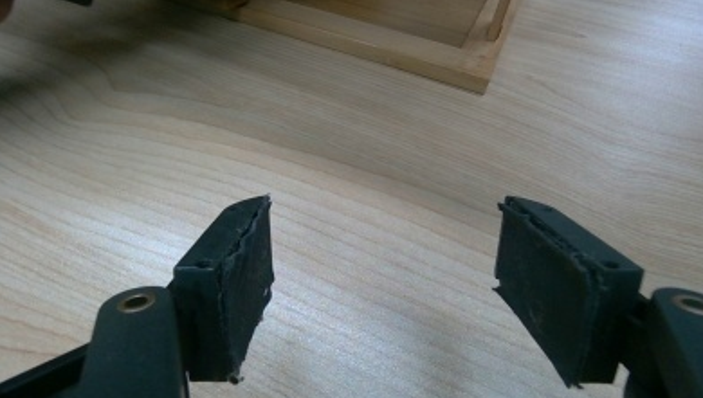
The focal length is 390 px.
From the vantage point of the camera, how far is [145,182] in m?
0.163

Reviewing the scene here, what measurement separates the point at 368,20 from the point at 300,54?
5.0cm

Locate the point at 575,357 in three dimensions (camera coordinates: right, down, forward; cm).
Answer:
(4.1, 2.9, 7.0)

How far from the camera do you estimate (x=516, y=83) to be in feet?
0.685

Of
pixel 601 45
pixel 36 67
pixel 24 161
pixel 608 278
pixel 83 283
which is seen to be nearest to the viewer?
pixel 608 278

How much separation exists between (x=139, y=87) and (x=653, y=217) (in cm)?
24.4

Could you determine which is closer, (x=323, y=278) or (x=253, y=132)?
(x=323, y=278)

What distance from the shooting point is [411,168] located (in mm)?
172

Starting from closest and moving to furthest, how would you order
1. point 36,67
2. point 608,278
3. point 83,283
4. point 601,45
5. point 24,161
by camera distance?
1. point 608,278
2. point 83,283
3. point 24,161
4. point 36,67
5. point 601,45

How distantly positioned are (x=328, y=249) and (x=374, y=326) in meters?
0.033

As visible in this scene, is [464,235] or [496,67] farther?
[496,67]

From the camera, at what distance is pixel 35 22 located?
0.230 m

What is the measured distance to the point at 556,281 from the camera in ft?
0.246

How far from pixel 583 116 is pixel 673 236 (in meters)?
0.070

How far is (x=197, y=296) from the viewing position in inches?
2.56

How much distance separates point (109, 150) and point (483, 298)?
0.551 feet

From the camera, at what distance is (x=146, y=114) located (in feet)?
0.613

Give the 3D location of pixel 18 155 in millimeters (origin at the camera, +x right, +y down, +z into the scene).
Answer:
(-145, -19, 170)

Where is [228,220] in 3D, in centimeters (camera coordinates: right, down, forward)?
(-2.6, 0.5, 8.3)

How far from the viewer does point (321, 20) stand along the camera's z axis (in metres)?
0.223

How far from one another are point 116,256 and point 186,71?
11.0cm

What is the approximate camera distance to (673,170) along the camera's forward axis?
176 millimetres

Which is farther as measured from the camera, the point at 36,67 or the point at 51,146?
the point at 36,67
